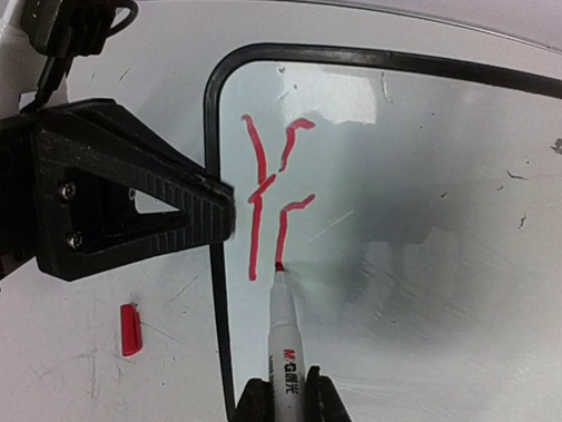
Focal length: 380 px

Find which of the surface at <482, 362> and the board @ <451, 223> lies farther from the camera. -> the surface at <482, 362>
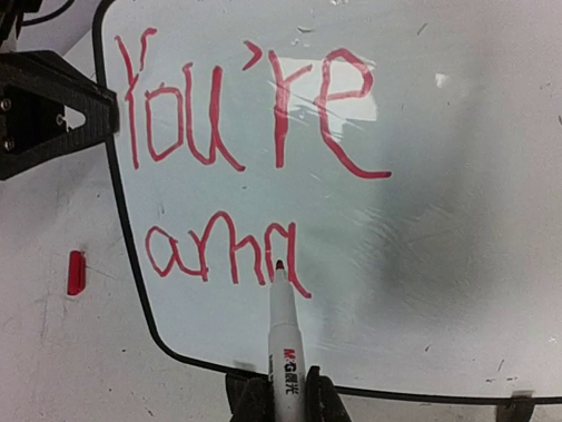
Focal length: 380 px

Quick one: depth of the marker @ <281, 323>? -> about 111 mm
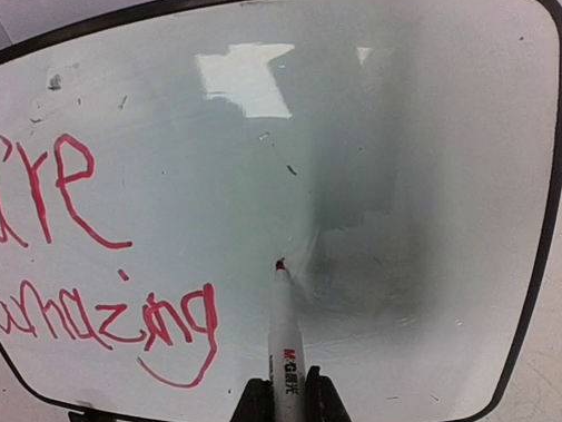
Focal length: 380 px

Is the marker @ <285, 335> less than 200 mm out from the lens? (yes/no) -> yes
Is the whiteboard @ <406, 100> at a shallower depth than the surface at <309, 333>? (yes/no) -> yes
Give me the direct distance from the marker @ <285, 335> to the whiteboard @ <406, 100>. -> about 80 mm
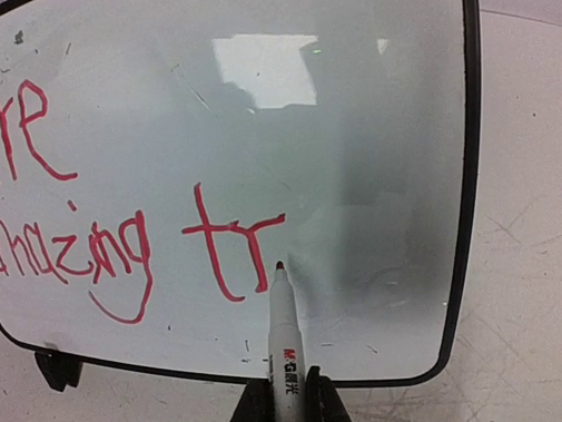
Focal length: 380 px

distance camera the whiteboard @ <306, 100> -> about 131 mm
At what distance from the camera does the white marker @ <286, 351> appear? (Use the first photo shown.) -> about 104 mm
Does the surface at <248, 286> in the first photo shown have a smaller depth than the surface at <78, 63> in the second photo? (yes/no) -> yes
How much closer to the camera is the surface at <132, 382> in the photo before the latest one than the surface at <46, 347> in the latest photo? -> 36 mm
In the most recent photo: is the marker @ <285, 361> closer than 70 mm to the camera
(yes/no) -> no
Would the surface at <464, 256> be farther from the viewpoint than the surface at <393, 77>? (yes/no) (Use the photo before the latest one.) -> yes
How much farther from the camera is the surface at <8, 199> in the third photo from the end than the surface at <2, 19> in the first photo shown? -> 295 mm
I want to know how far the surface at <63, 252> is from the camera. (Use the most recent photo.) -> about 181 mm
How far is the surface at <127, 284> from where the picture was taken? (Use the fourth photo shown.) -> about 182 mm
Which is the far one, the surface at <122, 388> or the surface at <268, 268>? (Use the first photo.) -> the surface at <122, 388>
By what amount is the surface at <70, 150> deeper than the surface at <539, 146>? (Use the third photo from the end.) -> about 51 mm
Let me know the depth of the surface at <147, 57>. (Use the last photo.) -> about 131 mm
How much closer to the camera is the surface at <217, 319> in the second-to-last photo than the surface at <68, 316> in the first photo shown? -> 146 mm
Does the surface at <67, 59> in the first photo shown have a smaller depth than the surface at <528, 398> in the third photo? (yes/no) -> yes
